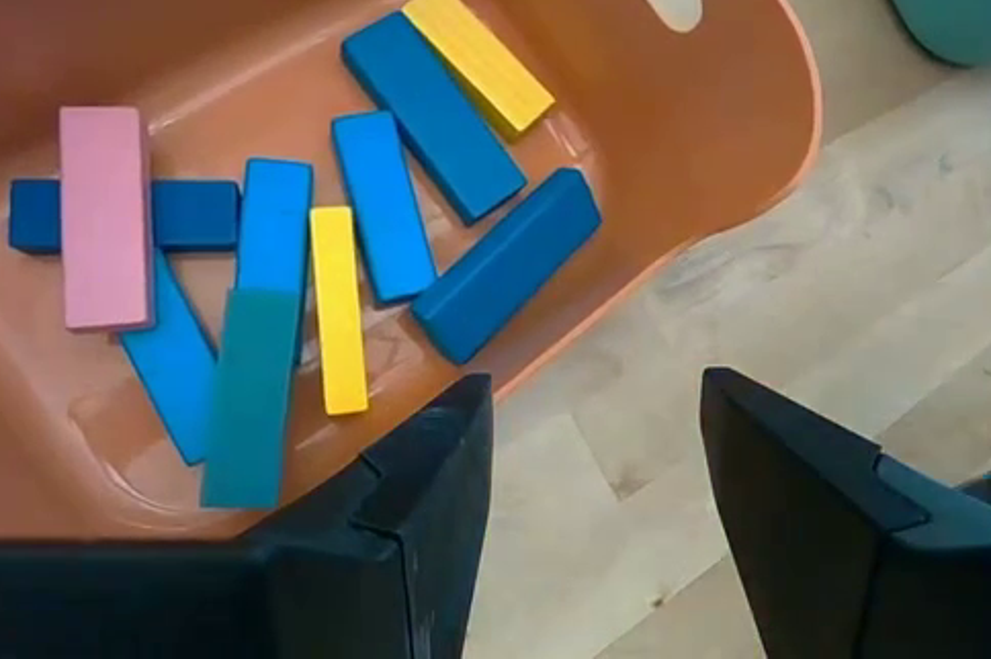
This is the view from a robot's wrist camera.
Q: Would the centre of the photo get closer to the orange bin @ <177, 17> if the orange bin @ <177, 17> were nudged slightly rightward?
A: Yes.
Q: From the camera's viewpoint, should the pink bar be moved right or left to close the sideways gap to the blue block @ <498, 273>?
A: Right.
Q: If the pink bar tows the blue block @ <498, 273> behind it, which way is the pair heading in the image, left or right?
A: Left.
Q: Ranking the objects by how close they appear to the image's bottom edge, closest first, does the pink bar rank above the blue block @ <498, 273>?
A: No.
